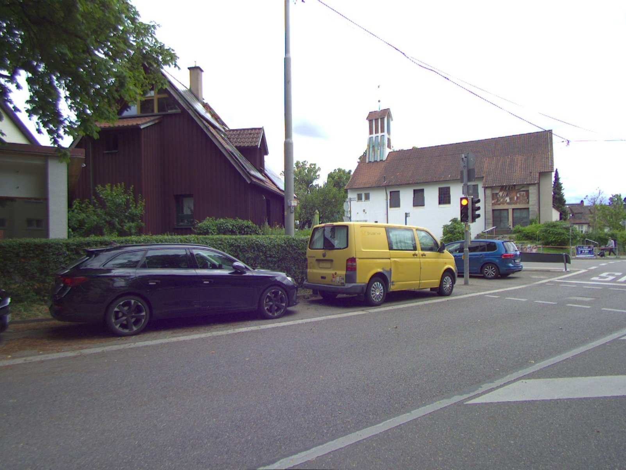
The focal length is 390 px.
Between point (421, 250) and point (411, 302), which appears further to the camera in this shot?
point (421, 250)

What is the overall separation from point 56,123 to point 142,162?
7.43 meters

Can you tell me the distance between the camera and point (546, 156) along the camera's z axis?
45344 millimetres

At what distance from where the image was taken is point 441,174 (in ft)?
163

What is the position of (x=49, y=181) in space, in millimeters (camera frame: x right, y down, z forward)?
(-8250, -1609, 11720)

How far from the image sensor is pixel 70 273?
566 centimetres

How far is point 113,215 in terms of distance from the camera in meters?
14.0

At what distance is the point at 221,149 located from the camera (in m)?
15.7

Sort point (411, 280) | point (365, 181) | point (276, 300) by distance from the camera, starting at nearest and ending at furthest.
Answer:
point (276, 300)
point (411, 280)
point (365, 181)

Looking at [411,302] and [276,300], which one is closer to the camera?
[276,300]

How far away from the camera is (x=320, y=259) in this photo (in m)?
9.44

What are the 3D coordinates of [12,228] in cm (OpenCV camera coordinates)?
(-1232, -27, 1527)

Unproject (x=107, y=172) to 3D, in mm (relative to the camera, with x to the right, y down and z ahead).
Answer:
(-8308, -2417, 15268)

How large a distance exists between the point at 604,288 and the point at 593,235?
37.4 m

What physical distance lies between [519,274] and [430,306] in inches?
369

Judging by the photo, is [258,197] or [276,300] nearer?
[276,300]

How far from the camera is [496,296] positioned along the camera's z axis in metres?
10.3

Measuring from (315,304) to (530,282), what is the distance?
879cm

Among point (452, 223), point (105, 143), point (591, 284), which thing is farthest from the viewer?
point (452, 223)

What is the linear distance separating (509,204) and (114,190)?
1710 inches

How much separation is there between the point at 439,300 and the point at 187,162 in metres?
11.6

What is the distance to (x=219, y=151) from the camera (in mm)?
15957

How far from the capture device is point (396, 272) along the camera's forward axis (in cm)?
975
